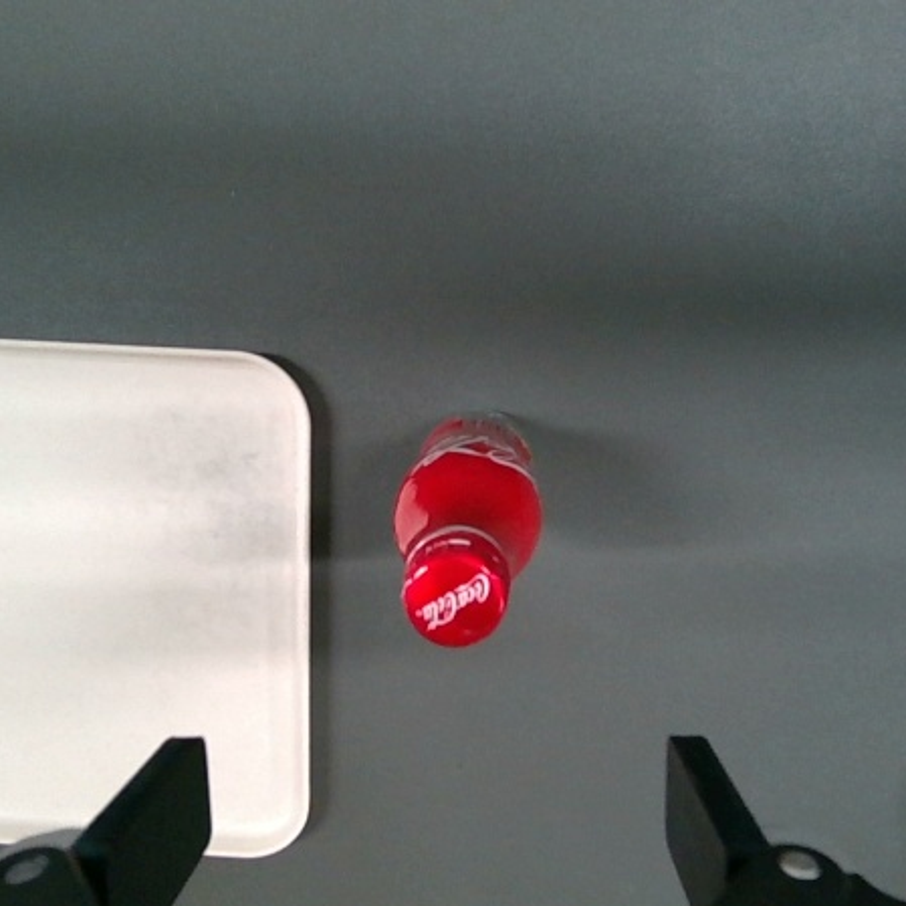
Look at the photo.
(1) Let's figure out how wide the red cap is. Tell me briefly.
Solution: Somewhere near 1.0 inches.
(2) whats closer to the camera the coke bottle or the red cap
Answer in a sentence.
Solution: It's the red cap.
